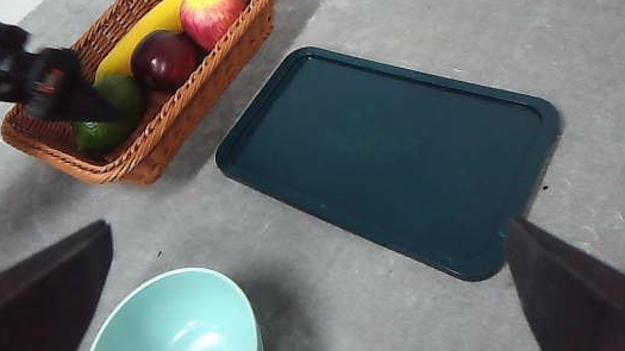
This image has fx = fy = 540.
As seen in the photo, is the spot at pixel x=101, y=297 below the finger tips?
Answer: Yes.
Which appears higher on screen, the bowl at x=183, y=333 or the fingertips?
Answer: In the image, the fingertips appear higher than the bowl at x=183, y=333.
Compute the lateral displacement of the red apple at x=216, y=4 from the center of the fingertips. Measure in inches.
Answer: Approximately 3.6in left.
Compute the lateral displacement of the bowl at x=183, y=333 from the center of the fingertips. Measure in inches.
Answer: Approximately 3.6in left.
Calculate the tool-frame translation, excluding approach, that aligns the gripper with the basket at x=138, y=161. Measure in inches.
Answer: Move the gripper 5.6in left and 5.3in down.
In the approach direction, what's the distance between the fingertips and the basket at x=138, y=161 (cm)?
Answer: That'd be 30.1cm.
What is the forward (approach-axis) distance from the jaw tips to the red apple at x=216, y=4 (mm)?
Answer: Still 436mm.
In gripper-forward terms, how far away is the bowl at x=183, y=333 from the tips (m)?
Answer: Still 0.201m.
